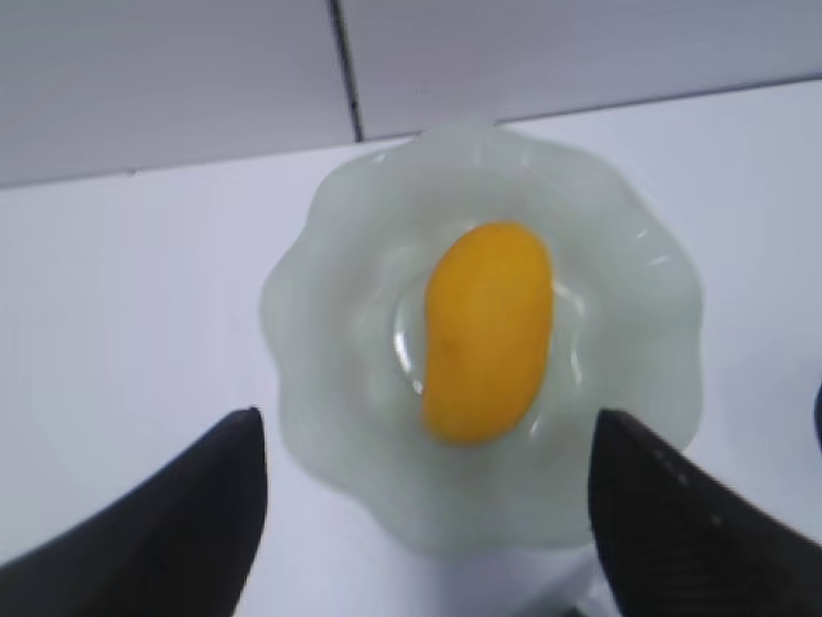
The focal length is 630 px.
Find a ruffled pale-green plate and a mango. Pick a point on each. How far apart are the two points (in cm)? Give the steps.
Ruffled pale-green plate: pixel (347, 259), depth ≈ 32.9 cm
Mango: pixel (489, 332), depth ≈ 30.5 cm
Gap in the image plane ≈ 8.0 cm
Depth gap = 32.9 − 30.5 = 2.4 cm
Total distance = √(gap in the image plane² + depth gap²) = √(8.0² + 2.4²) = 8.4 cm
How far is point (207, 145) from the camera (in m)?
0.353
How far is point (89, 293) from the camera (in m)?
0.363
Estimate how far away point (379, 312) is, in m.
0.360
